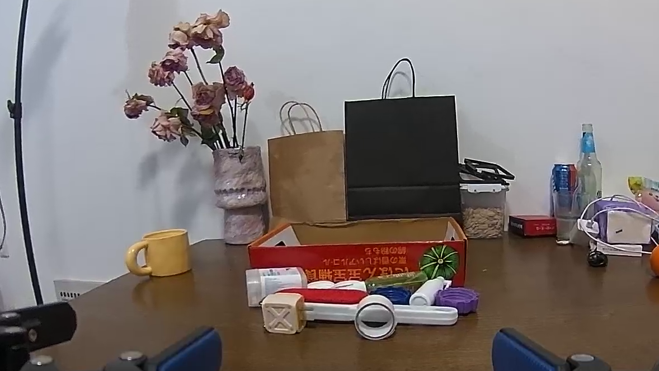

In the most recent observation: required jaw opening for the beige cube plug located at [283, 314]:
5.1 cm
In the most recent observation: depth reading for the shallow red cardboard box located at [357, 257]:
60.8 cm
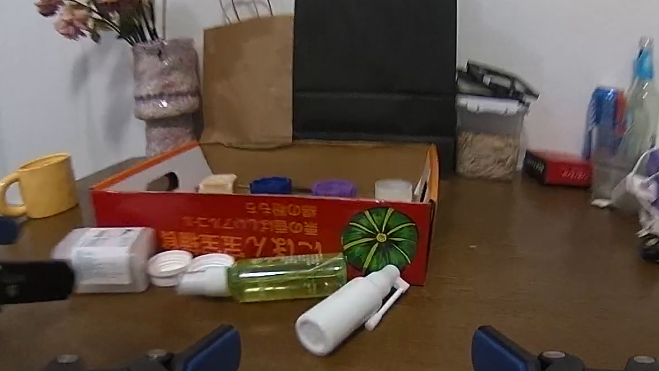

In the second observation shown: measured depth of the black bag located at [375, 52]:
57.8 cm
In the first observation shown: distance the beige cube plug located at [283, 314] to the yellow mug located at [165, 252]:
39.3 cm
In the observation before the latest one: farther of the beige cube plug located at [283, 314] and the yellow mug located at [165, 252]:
the yellow mug
